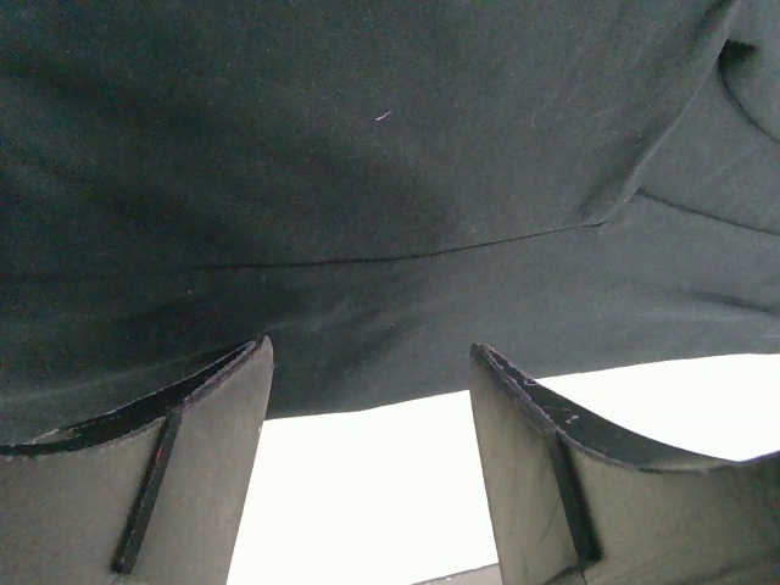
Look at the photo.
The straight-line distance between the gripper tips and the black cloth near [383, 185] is 6 cm.
